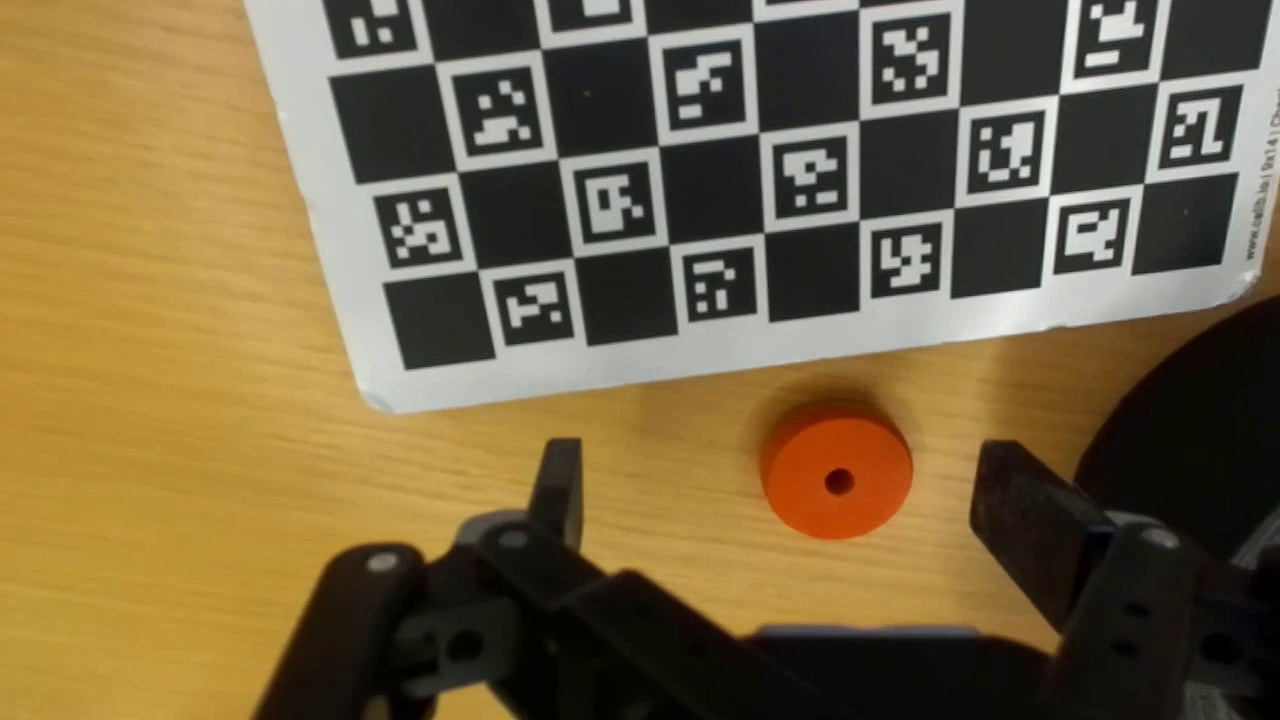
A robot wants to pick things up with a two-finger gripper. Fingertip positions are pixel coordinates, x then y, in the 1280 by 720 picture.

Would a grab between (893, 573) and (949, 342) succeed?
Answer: No

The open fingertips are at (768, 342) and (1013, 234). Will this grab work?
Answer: No

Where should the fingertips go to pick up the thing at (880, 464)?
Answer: [[725, 505], [944, 419]]

